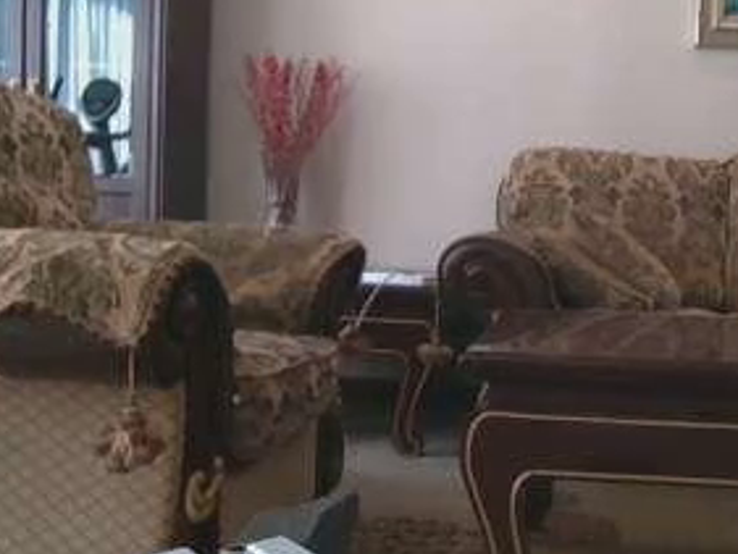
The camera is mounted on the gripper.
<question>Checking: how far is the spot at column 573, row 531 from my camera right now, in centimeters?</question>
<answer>230.9 centimeters.</answer>
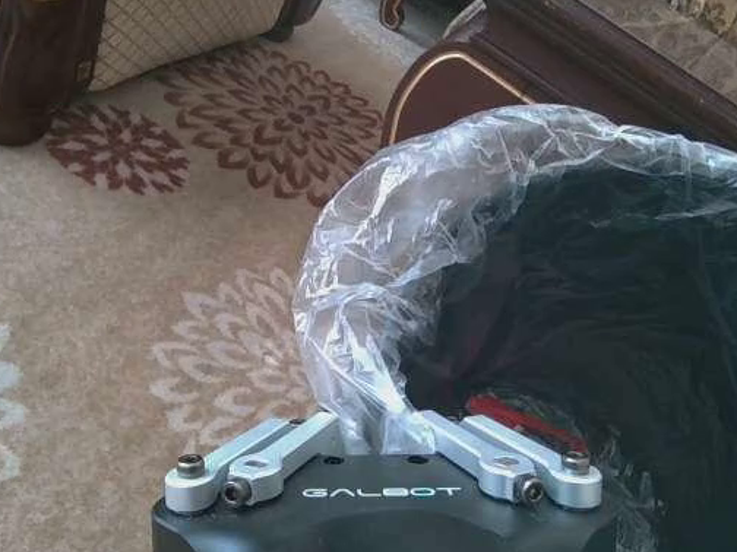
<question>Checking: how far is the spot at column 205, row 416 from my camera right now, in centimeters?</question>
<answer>63.9 centimeters.</answer>
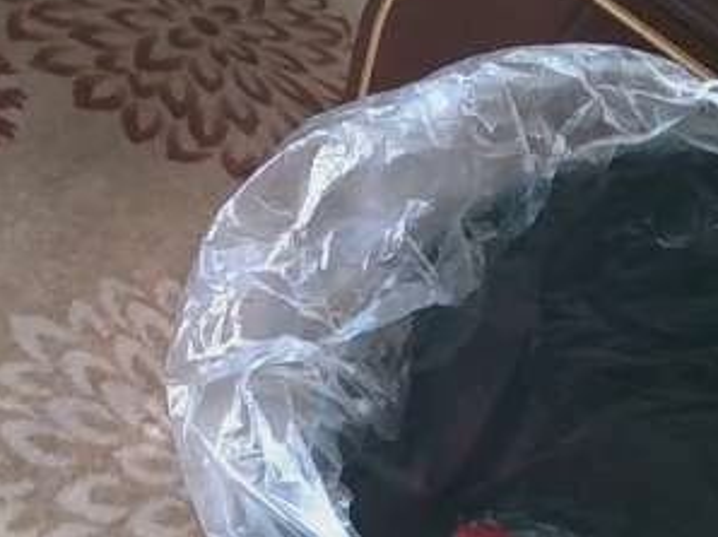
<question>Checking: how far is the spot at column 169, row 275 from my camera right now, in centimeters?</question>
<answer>84.0 centimeters.</answer>
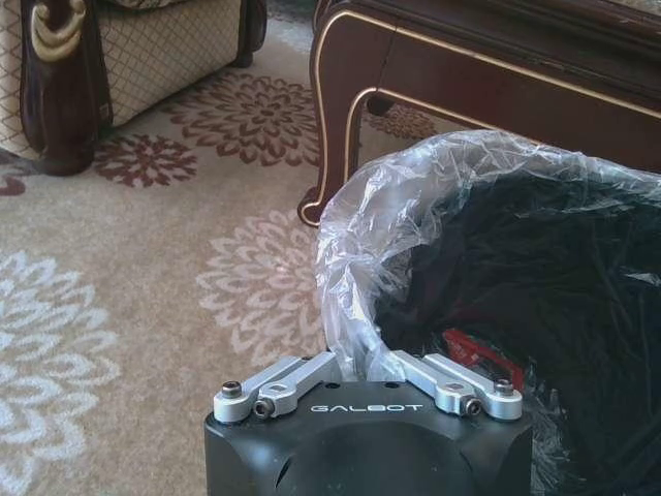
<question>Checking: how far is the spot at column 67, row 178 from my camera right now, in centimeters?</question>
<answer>79.2 centimeters.</answer>
